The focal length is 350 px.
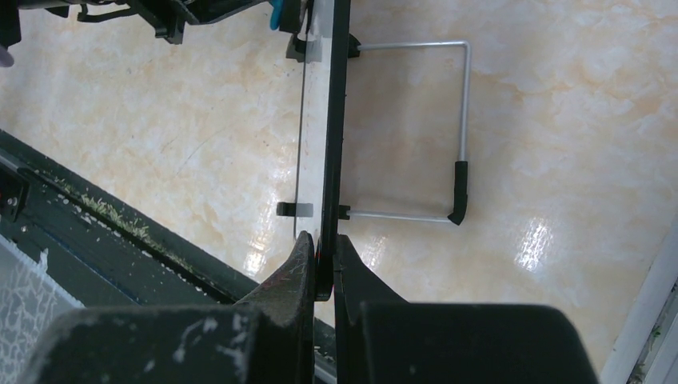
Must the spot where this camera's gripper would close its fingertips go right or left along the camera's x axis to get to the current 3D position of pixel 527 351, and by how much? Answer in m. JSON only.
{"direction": "right", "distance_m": 0.022}

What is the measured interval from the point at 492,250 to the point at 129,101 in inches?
18.77

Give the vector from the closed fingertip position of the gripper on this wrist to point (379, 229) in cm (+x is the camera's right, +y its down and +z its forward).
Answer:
(4.0, 1.1, 16.5)

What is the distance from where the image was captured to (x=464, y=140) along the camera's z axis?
285 mm

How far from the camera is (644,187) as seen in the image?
238 mm

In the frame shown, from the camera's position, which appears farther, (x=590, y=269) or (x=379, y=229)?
(x=379, y=229)

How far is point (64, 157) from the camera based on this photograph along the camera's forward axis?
0.517 m

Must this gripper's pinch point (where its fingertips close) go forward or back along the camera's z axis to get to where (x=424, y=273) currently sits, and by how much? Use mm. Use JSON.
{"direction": "forward", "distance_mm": 147}

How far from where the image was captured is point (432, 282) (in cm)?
29.3

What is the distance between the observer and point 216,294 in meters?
0.389

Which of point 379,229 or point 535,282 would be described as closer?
point 535,282

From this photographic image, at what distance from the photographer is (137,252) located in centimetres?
43.8

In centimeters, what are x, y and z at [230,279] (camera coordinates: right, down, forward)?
(-12.2, 9.5, 38.6)

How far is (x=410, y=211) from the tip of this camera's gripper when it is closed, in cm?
16.7

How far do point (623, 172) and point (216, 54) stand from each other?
408mm

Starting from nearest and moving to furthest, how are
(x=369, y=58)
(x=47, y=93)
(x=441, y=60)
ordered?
1. (x=441, y=60)
2. (x=369, y=58)
3. (x=47, y=93)

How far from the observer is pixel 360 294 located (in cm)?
8.3

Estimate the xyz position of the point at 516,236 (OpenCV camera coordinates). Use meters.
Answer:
(0.139, 0.033, 0.269)

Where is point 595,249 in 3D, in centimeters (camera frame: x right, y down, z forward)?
(18.5, 4.0, 24.8)

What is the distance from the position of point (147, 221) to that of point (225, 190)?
14.5cm

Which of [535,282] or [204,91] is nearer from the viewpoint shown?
[535,282]

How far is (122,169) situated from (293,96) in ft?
0.896

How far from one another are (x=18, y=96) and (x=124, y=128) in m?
0.283

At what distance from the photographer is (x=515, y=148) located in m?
0.271

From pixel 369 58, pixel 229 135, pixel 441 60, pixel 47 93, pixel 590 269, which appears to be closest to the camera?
pixel 590 269

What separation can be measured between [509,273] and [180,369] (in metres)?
0.285

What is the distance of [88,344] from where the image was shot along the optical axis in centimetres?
3.2
